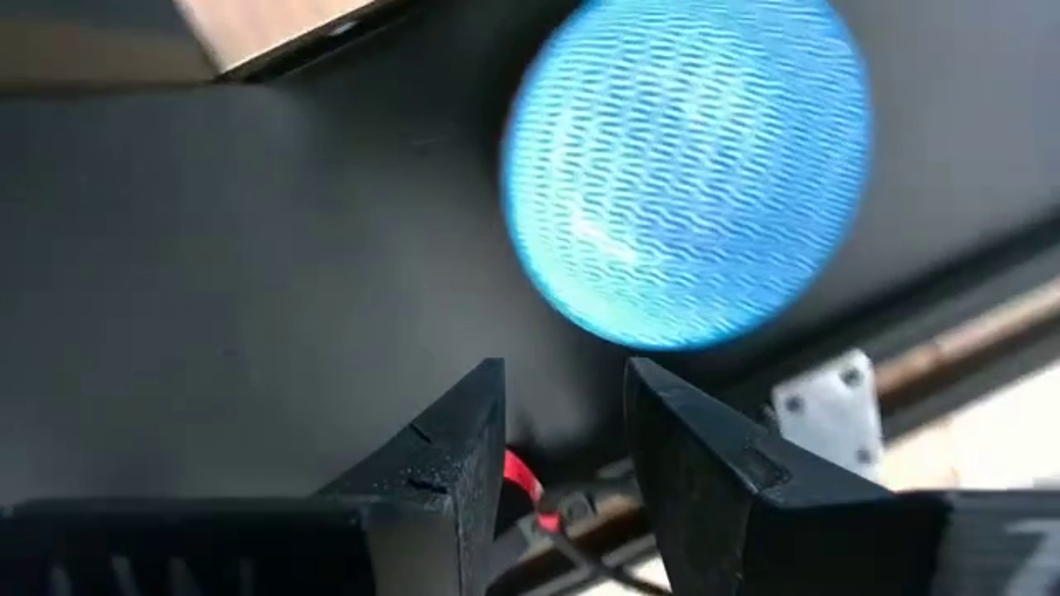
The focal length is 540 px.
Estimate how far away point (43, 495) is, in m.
0.223
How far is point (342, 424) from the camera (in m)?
0.231
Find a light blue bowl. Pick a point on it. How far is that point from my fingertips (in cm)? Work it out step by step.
Where the fingertips would meet: at (580, 389), depth ≈ 10.9 cm
Light blue bowl: at (689, 138), depth ≈ 16.6 cm
Ahead = object depth - fingertip depth = 16.6 - 10.9 = 5.7 cm
Right of the fingertips ≈ 3.9 cm
Down from the fingertips ≈ -6.8 cm
Total distance = √(ahead² + right² + down²) = √(5.7² + 3.9² + (-6.8)²) = 9.7 cm
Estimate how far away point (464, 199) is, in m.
0.204
